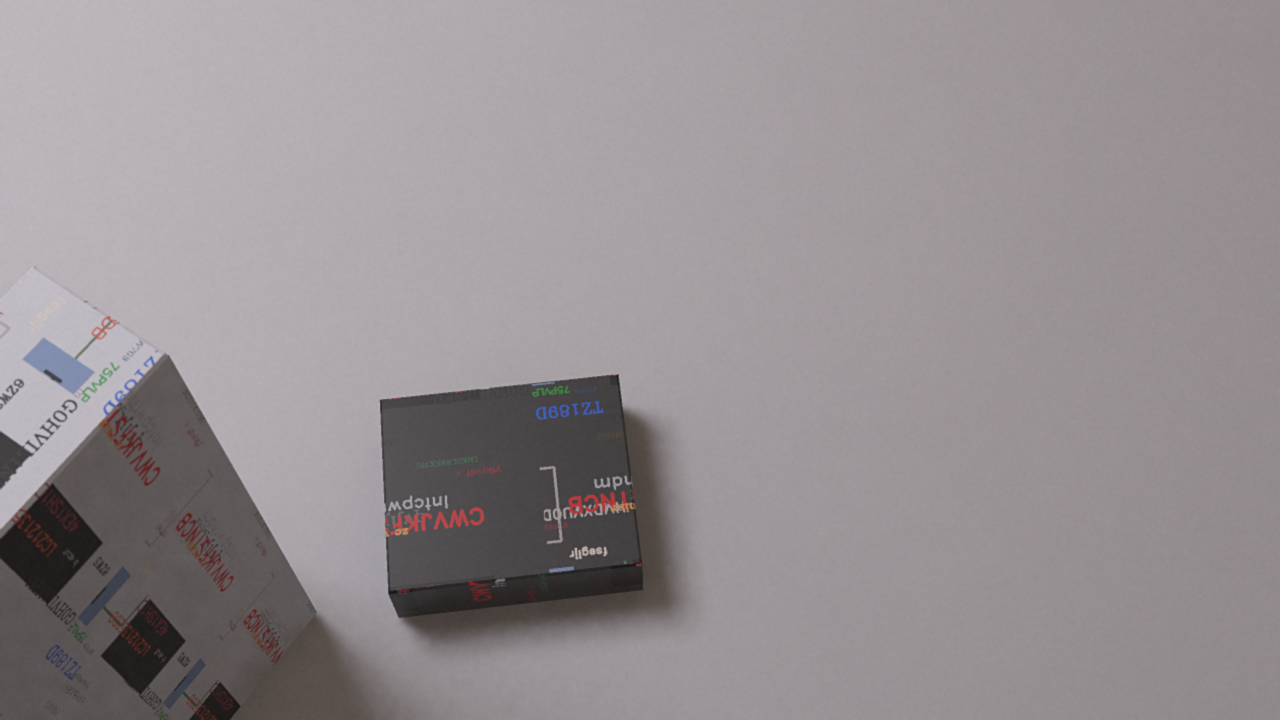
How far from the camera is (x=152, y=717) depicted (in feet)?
1.401

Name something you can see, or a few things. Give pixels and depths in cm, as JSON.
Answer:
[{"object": "box", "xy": [508, 496], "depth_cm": 48.4}]

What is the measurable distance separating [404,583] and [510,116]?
0.634 ft

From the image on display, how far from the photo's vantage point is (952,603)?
0.491 m

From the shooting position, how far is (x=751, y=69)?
59.0 centimetres

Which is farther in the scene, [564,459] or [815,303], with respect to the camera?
[815,303]

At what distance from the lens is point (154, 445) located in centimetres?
35.4

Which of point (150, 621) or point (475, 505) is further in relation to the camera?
point (475, 505)

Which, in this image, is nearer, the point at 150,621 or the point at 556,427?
the point at 150,621

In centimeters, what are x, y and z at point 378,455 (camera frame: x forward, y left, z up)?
(51.7, 8.6, -3.1)

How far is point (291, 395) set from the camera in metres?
0.527

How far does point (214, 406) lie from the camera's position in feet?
1.724

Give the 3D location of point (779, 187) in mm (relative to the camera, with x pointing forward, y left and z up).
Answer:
(565, -50, 62)

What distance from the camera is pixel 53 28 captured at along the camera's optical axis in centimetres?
60.2

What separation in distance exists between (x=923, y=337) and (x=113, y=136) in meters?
0.303

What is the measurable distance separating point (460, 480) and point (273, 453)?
0.072 metres

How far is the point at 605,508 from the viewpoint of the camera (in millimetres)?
482

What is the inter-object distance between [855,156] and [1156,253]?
0.111 m
